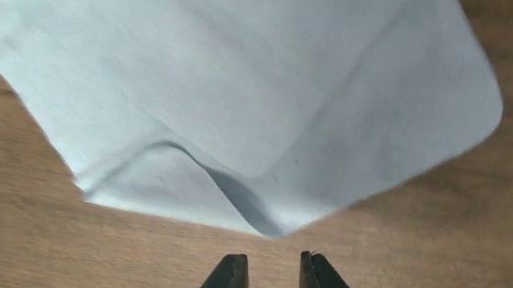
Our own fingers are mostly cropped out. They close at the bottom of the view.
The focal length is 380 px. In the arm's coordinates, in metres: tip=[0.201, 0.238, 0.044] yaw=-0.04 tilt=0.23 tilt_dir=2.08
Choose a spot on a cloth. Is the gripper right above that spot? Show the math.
Cloth: pixel (247, 94)
Spot straight below the gripper: (285, 218)
Offset right in the picture ≈ -0.012 m
Offset up in the picture ≈ 0.042 m
Picture right, in the arm's axes = (cos(yaw), sin(yaw)) = (cos(-0.04), sin(-0.04)) = (0.999, -0.040)
Picture up, in the arm's axes = (-sin(yaw), cos(yaw)) = (0.040, 0.999)
Move = offset right × picture right + offset up × picture up = -0.012 × (0.999, -0.040) + 0.042 × (0.040, 0.999) = (-0.010, 0.042) m
Goal = tip + move = (0.201, 0.238) + (-0.010, 0.042) = (0.191, 0.280) m
Length of the move = √((-0.010)² + 0.042²) = 0.043 m
Lined up (within 0.02 m)? 0.043 ≥ 0.02, so no
